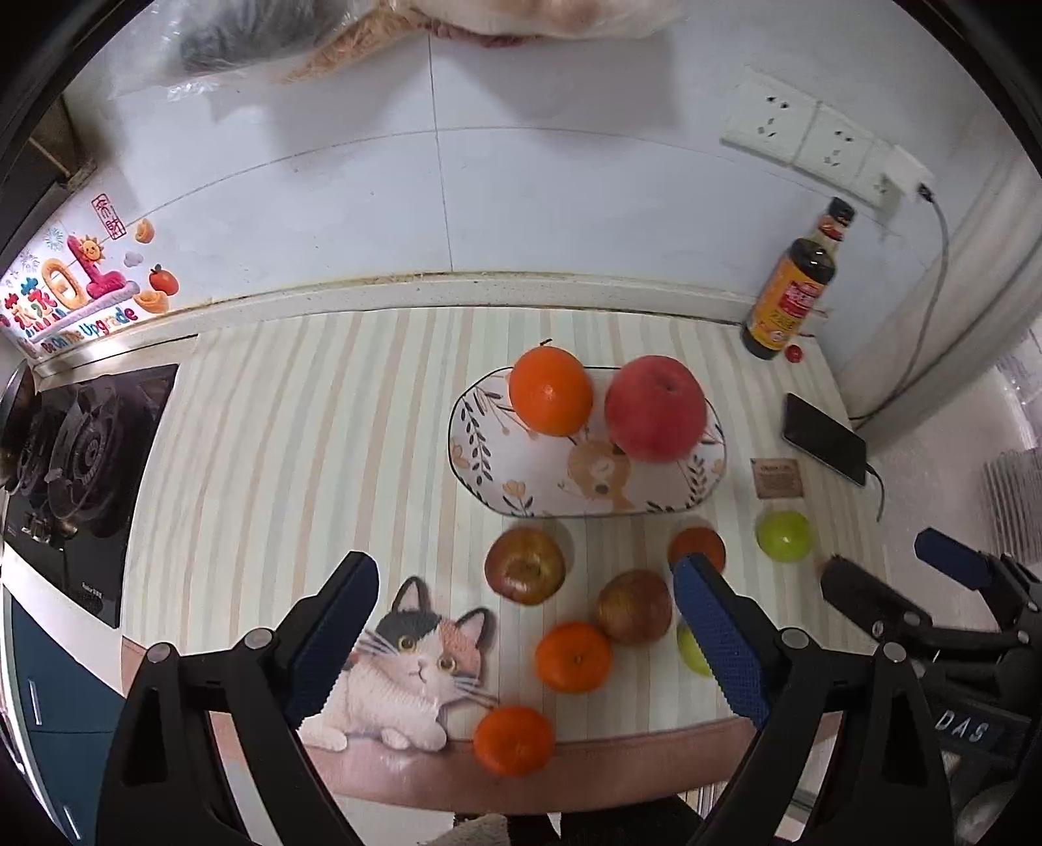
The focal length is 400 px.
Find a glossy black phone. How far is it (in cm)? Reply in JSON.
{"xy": [808, 430], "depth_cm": 41.0}
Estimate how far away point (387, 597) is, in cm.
32.6
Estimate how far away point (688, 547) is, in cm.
31.2
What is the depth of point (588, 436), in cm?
39.3
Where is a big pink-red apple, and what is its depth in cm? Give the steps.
Location: (652, 403)
Edge pixels: (656, 355), (656, 463)
Apparent span = 463 - 355 = 108 px
Real span ≈ 9.6 cm
Depth = focal length * real span / apparent span = 400 * 9.6 / 108 = 35.6 cm
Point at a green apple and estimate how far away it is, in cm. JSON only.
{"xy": [783, 533], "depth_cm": 32.3}
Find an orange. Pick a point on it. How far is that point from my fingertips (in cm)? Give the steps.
Where the fingertips would meet: pixel (524, 546), depth ≈ 13.1 cm
Orange: pixel (551, 392), depth ≈ 33.5 cm
Ahead = object depth - fingertip depth = 33.5 - 13.1 = 20.4 cm
Right of the fingertips ≈ 2.3 cm
Down from the fingertips ≈ -7.7 cm
Distance = sqrt(ahead^2 + right^2 + down^2) = sqrt(20.4^2 + 2.3^2 + (-7.7)^2) = 21.9 cm
